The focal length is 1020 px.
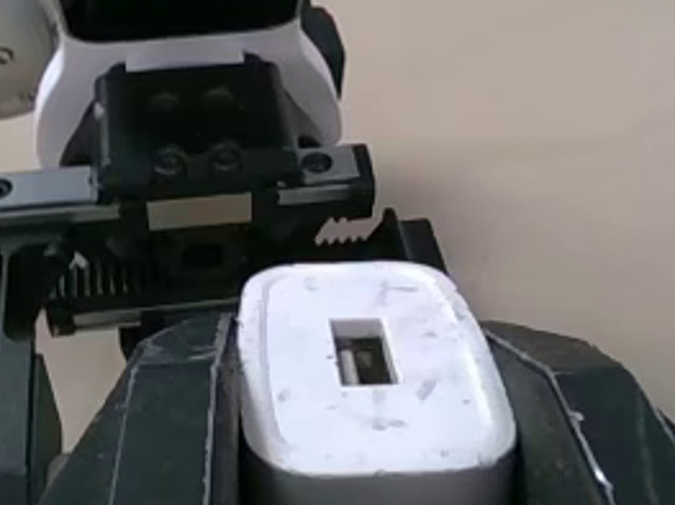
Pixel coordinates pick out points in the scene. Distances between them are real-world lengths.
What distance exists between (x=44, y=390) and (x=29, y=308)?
0.015 meters

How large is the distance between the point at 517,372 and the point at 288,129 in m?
0.110

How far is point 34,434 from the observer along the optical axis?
0.526 ft

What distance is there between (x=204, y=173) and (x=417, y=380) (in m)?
0.099

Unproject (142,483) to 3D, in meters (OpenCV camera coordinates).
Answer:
(-0.013, 0.015, 0.066)

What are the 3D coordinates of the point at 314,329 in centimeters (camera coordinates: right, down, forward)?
(-0.2, 0.7, 9.1)

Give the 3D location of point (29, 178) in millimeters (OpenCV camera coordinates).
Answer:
(-55, -13, 179)

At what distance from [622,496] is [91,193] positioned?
0.422 ft

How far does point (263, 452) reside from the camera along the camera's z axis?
7.7cm

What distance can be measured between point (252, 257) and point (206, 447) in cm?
12.1

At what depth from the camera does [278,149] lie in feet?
0.596

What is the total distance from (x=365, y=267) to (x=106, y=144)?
9.0 cm

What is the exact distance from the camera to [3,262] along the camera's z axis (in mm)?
173

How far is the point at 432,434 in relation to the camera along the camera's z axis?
0.079 metres

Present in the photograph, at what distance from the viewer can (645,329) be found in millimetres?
247

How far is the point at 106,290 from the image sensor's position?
0.186 m

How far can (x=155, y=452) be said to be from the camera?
69 mm

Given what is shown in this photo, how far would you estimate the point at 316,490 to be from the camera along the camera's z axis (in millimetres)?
76
